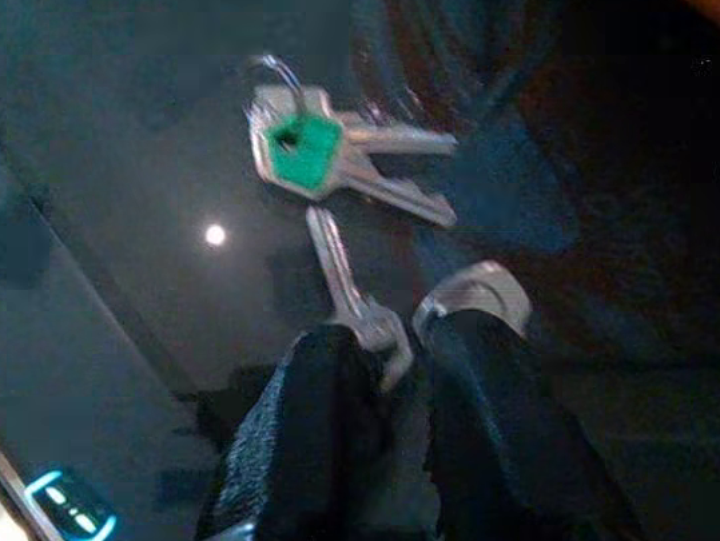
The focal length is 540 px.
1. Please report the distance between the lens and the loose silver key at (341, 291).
I'd estimate 12.3 cm.
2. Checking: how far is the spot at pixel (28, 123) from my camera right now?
12.7 cm or so.
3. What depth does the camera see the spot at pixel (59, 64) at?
Estimated at 13.1 cm.
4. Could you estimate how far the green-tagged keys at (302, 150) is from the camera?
I'd estimate 11.9 cm.
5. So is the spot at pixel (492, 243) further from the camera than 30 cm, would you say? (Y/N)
N
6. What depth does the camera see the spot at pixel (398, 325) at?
Approximately 11.7 cm.
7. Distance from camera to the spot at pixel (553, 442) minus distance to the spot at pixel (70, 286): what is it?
About -5.7 cm.
